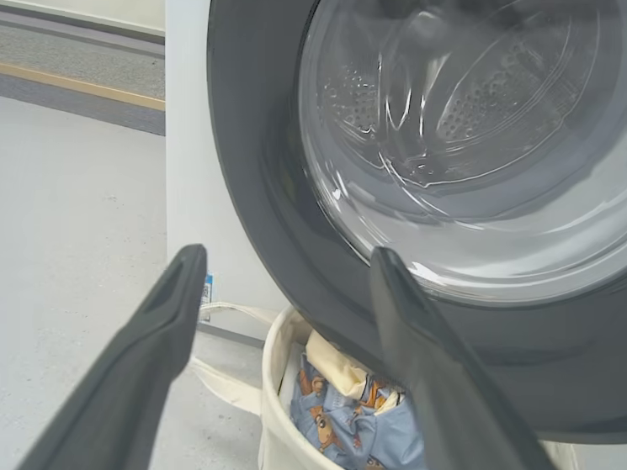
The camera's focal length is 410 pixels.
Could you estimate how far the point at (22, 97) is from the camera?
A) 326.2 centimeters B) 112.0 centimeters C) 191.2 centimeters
B)
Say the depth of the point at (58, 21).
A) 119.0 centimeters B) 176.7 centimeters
A)
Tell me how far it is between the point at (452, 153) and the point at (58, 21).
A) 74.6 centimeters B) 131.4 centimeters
B)
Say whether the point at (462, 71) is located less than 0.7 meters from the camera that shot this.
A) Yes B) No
A)
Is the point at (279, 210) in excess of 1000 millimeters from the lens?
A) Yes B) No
B)
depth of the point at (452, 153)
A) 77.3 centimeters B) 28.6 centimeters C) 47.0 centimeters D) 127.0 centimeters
C)
